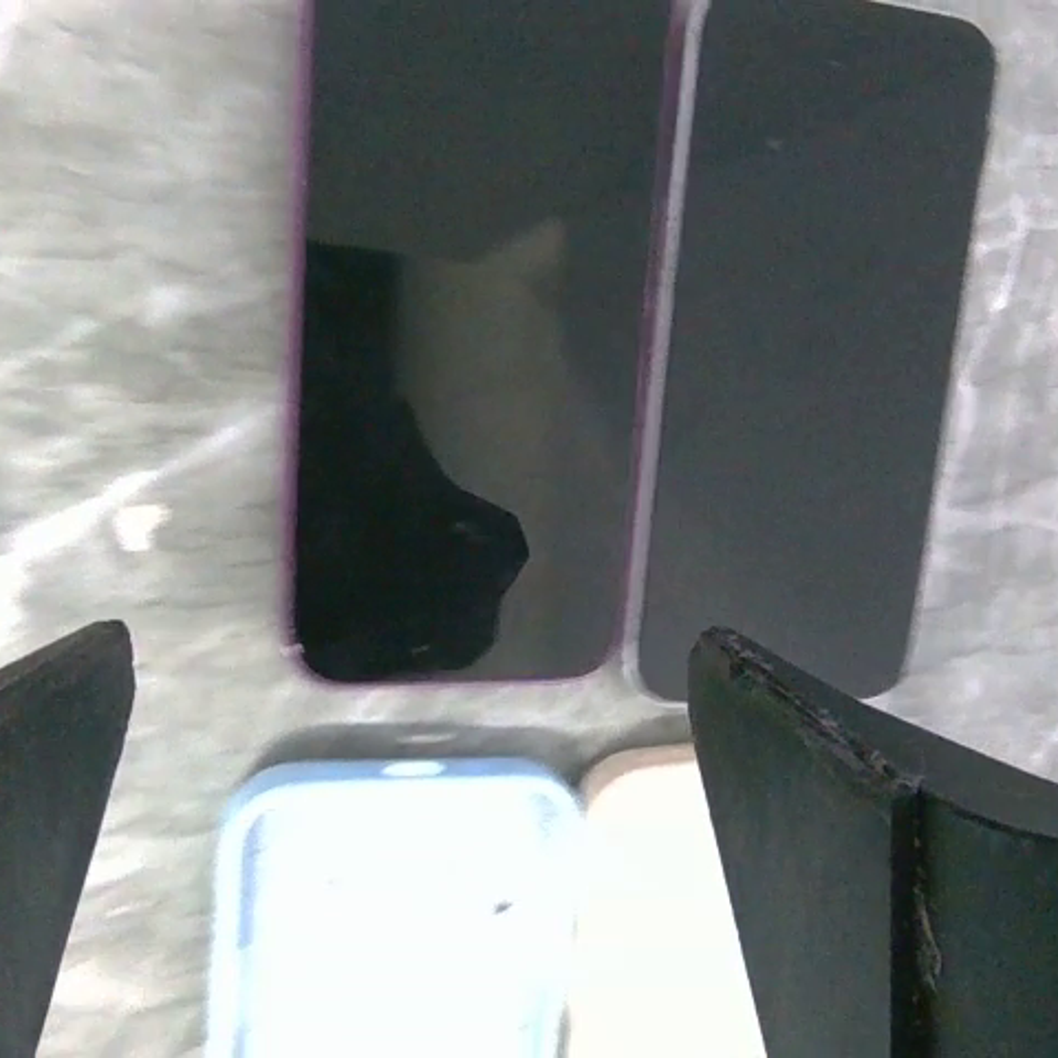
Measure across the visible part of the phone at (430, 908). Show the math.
Actual span ≈ 7.9 cm
Opposite edges: (214, 908), (574, 908)
Apparent span = 574 − 214 = 360 px
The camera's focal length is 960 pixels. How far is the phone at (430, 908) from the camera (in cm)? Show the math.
Depth = focal length × actual span ÷ apparent span = 960 × 7.9 ÷ 360 = 21.1 cm
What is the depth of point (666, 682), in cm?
20.9
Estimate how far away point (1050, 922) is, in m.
0.060
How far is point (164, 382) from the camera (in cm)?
18.0
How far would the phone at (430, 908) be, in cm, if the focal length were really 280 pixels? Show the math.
Depth = focal length × actual span ÷ apparent span = 280 × 7.9 ÷ 360 = 6.1 cm
